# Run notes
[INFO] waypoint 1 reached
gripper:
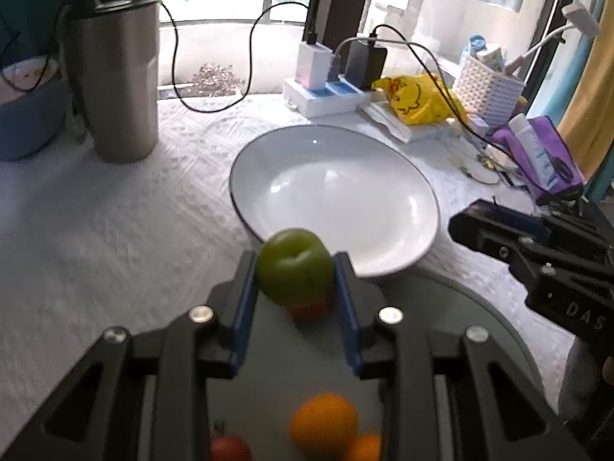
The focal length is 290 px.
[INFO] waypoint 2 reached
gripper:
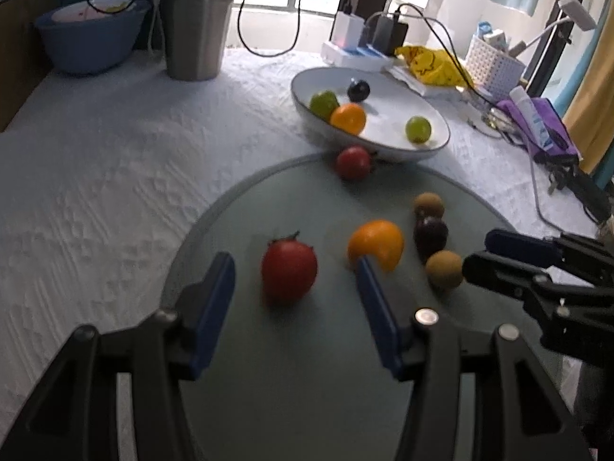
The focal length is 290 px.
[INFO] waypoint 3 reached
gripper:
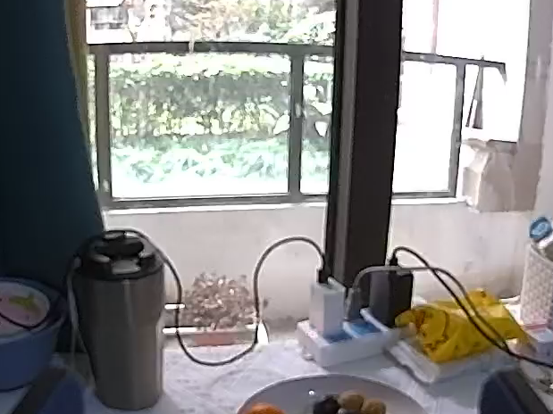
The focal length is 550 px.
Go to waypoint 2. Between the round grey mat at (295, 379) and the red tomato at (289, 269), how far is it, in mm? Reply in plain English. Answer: Around 58 millimeters.
